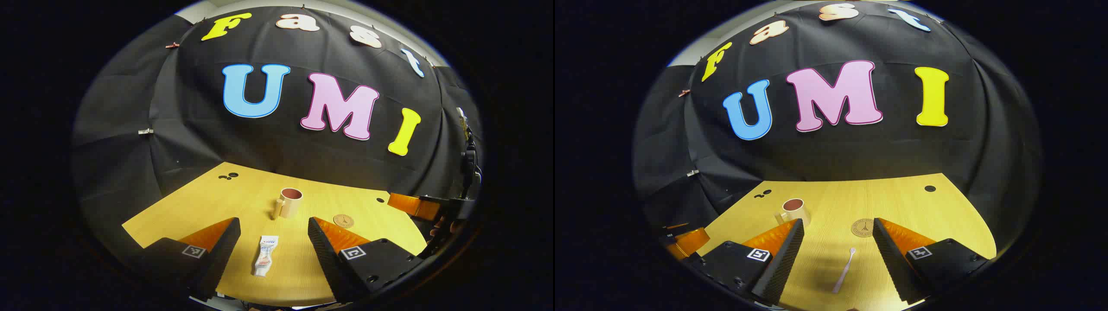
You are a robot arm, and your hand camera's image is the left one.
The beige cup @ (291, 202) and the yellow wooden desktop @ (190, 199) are 377 mm apart.
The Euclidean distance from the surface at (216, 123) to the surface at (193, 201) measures 464 mm.
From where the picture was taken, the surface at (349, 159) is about 648 mm away.
